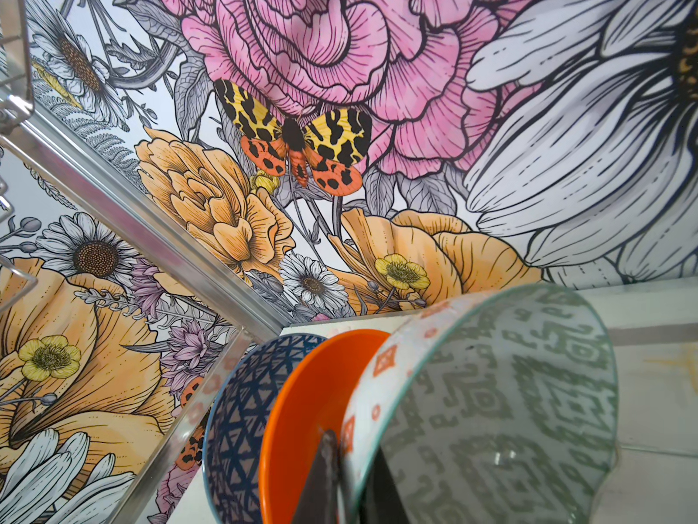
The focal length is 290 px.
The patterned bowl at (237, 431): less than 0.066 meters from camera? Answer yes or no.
no
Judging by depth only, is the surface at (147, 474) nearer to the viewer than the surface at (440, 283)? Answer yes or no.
yes
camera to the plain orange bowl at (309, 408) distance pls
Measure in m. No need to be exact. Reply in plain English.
The depth is 0.13 meters.
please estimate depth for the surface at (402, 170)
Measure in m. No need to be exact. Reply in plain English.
0.25 meters or so.
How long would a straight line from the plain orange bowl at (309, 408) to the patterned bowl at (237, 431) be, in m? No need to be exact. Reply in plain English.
It comes to 0.05 meters.
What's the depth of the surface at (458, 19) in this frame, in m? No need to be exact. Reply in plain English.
I'd estimate 0.17 meters.
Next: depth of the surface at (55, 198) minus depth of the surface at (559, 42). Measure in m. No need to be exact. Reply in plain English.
Around 0.29 meters, I think.
